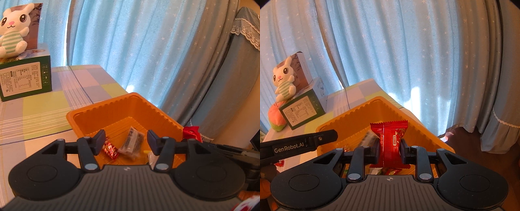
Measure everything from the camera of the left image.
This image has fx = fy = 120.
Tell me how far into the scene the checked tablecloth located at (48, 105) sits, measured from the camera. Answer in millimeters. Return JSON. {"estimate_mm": 300}
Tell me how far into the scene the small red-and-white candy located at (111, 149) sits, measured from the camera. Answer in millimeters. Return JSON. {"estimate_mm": 234}
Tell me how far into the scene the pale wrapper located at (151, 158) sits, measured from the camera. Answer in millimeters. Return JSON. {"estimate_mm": 232}
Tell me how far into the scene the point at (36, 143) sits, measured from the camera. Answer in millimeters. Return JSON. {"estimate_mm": 202}
